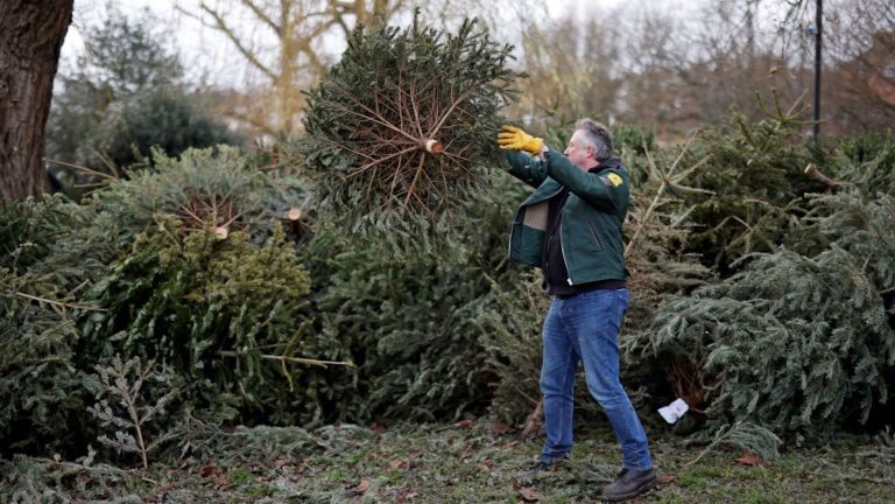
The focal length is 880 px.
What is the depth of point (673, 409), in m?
5.617
